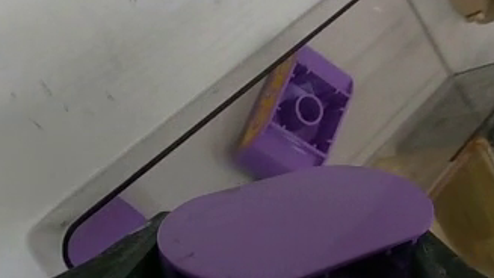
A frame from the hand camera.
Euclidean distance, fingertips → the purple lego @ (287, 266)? About 4 cm
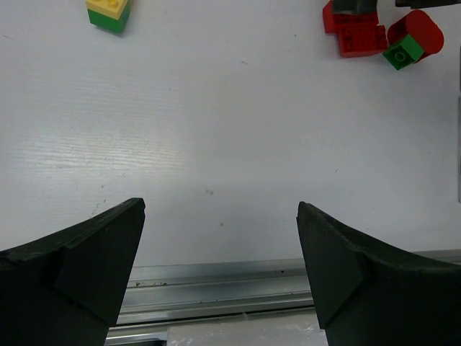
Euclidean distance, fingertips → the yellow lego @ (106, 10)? About 25 cm
